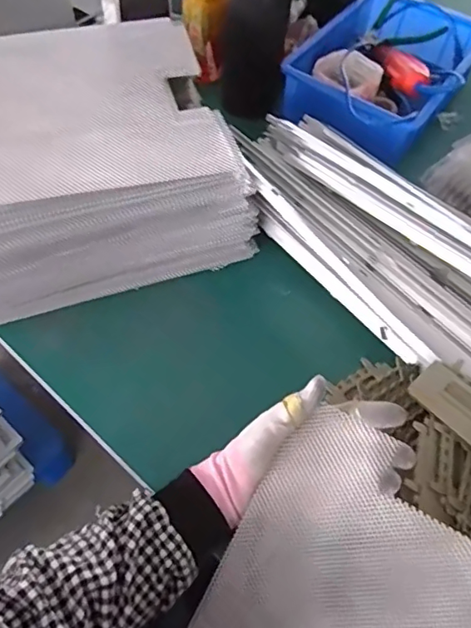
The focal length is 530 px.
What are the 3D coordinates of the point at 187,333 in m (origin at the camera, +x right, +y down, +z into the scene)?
(-0.055, 0.021, 0.595)

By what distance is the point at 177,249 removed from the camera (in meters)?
0.58

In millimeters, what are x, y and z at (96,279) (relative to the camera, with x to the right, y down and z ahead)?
(-150, -37, 561)

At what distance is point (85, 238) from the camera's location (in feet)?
1.67

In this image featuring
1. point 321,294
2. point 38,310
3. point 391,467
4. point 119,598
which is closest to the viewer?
point 119,598

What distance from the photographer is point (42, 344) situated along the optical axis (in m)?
0.57

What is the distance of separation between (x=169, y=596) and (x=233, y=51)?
67.1cm

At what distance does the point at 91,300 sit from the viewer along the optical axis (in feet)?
1.90

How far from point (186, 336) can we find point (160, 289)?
2.41 inches

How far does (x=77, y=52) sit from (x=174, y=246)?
0.23m

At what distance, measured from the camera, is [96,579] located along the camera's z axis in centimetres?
38.9

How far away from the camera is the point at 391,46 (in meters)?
0.81

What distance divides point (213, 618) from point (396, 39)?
814mm

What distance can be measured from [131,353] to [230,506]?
0.21m

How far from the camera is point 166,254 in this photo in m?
0.57

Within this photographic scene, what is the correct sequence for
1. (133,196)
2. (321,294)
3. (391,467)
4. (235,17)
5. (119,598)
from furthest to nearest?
(235,17)
(321,294)
(133,196)
(391,467)
(119,598)

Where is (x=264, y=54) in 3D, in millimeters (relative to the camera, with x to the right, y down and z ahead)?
(38, -350, 710)

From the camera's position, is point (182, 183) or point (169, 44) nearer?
point (182, 183)

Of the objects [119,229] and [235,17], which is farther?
[235,17]

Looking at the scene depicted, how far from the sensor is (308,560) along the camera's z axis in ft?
1.45

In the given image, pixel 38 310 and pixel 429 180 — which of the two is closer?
pixel 38 310

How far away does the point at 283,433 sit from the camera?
0.45m

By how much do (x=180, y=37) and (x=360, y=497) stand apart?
0.51 meters
